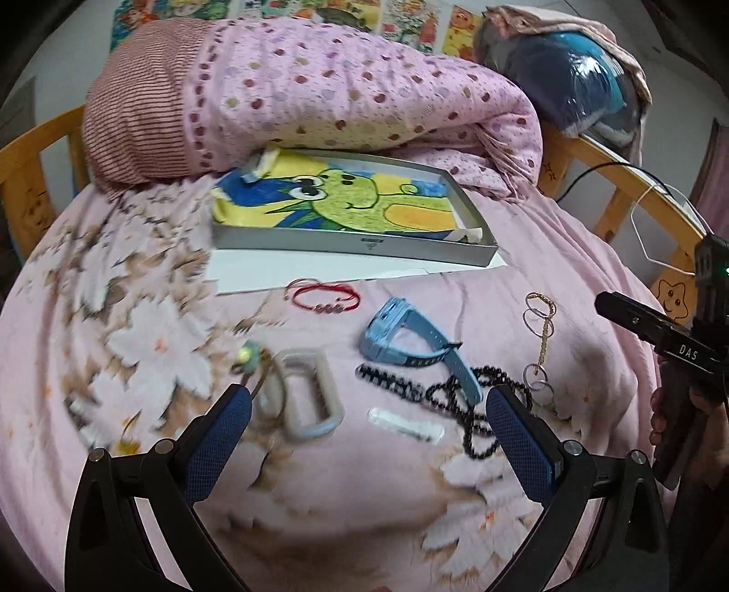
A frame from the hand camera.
Tell me the distance from the viewpoint to the spot at pixel [499, 228].

41.0 cm

Tell me the distance from the viewpoint to the spot at pixel [320, 265].

29.1 cm

Tell me the distance from the viewpoint to the spot at pixel [262, 118].

33.0 cm

Tell me the distance from the viewpoint to the spot at pixel [249, 182].

35.6 cm

Tell me the distance from the viewpoint to the spot at pixel [304, 176].

42.5 cm

Tell me the distance from the viewpoint to the spot at pixel [262, 290].

25.4 cm

need distance the spot at pixel [249, 93] to the spot at pixel [262, 290]

32.0 cm

Where along the depth axis is the spot at pixel [249, 93], counting from the camera?

30.3 cm

